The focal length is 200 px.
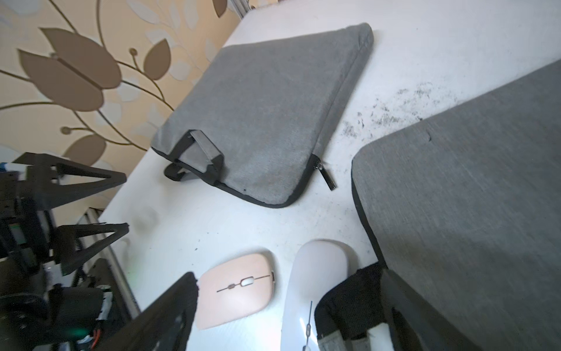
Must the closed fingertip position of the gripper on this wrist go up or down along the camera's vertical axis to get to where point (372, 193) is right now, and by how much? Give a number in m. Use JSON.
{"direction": "up", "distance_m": 0.033}

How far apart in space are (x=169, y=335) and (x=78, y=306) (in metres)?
0.329

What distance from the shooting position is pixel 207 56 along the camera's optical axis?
63.3 cm

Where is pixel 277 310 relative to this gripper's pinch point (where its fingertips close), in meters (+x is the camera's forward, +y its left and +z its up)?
(0.118, 0.004, -0.087)

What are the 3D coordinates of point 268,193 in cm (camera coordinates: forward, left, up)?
(24.9, 1.4, -2.2)

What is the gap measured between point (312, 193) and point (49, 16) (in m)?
0.599

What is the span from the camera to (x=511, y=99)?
0.570 feet

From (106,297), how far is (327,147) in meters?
0.405

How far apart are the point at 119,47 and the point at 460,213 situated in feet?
2.273

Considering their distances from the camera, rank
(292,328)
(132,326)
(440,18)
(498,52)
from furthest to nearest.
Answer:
(440,18)
(498,52)
(292,328)
(132,326)

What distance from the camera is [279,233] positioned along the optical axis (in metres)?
0.250

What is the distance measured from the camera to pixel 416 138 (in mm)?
196

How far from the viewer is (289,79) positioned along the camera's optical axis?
323mm

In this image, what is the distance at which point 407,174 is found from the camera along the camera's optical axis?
0.185 metres

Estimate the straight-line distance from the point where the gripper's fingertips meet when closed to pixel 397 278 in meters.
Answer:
0.053

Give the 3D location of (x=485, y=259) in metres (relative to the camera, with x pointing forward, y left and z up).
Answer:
(0.139, -0.145, -0.057)

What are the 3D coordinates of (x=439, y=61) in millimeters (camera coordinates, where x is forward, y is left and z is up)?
(259, -210, 139)

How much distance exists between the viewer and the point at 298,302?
19.6 centimetres

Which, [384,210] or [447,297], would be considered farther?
[384,210]

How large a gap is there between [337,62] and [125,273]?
18.86 inches

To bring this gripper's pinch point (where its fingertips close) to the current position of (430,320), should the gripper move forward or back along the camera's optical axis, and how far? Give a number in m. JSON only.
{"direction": "back", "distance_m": 0.029}

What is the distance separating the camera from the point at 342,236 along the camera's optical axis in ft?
0.705

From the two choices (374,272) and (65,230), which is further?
(65,230)

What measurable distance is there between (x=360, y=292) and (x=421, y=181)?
105 mm

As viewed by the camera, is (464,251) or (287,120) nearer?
(464,251)

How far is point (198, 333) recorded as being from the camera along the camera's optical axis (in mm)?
240

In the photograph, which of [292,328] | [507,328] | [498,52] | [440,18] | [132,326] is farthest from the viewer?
[440,18]
